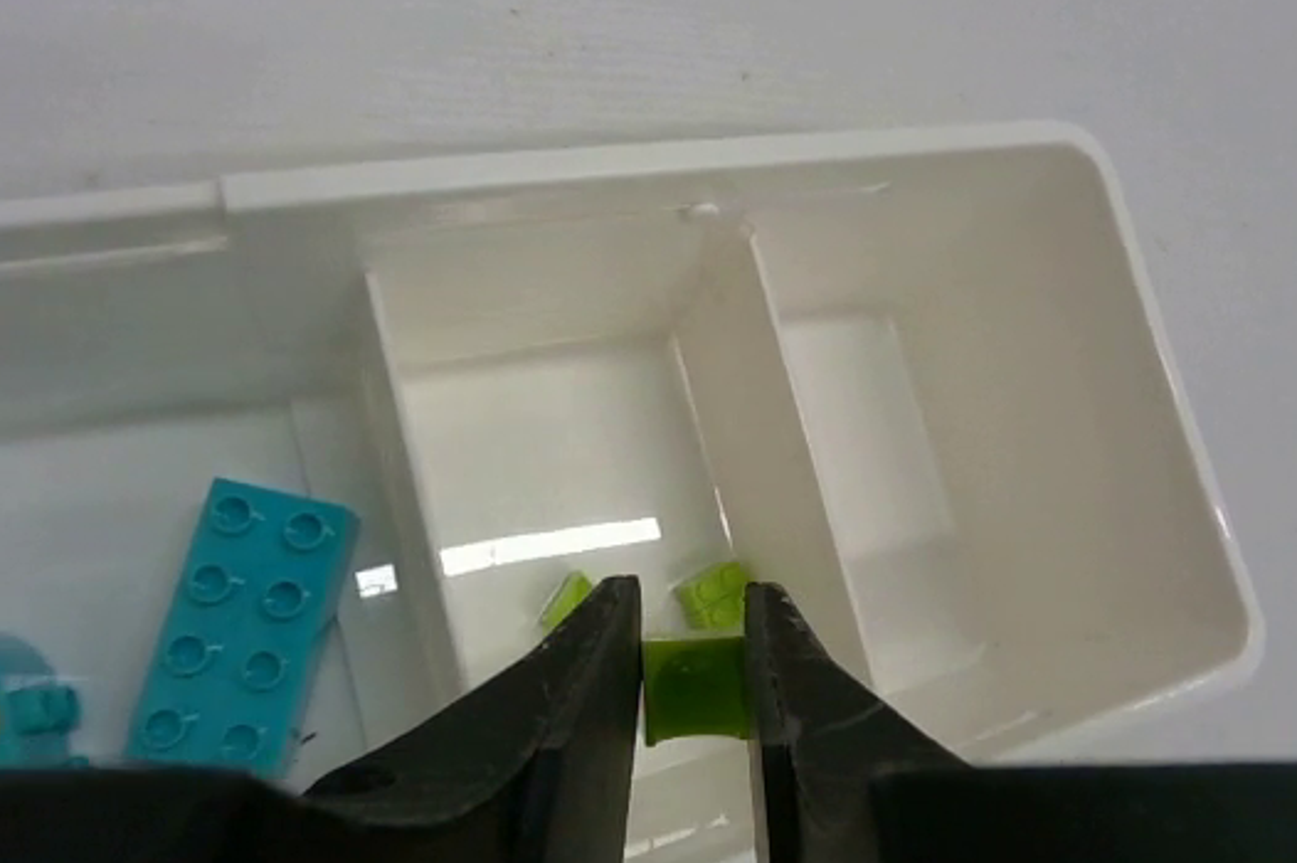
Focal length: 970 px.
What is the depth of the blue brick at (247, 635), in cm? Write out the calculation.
True size ≈ 3.3 cm
Edges: (168, 611), (316, 657)
Size in the image = √((316 - 168)² + (657 - 611)²) = 155 px
Depth = focal length · true size / size in the image = 970 · 3.3 / 155 = 20.7 cm
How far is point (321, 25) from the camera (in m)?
0.275
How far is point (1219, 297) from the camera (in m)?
0.378
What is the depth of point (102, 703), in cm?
22.1
